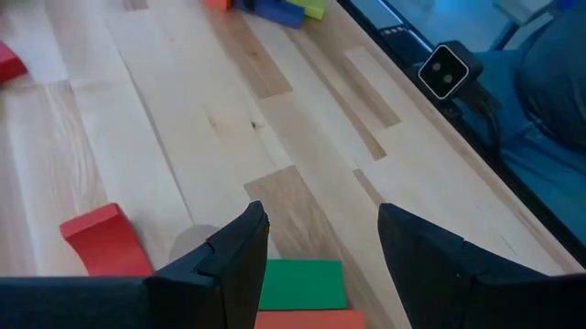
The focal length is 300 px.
Figure out whether the red arch at (104, 242) lies left or right of the hand.
A: right
B: left
B: left
my fingertips and the green block at (302, 283): how far apart?
A: 4 centimetres
B: 6 centimetres
C: 9 centimetres
C: 9 centimetres
What distance is the red arch at (104, 242) from the camera at?
A: 10 centimetres
B: 17 centimetres
C: 51 centimetres
D: 29 centimetres
B: 17 centimetres
